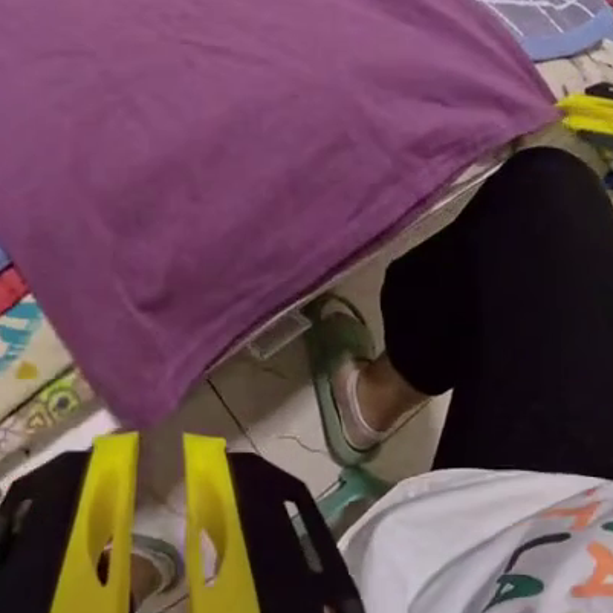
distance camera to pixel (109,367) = 8 inches
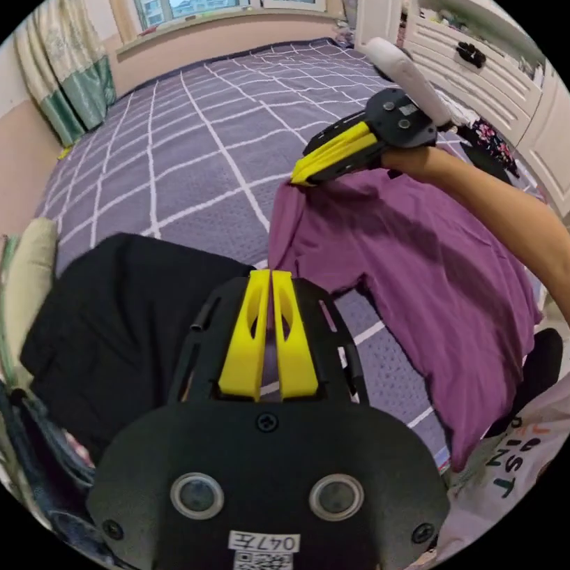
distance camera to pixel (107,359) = 6 inches
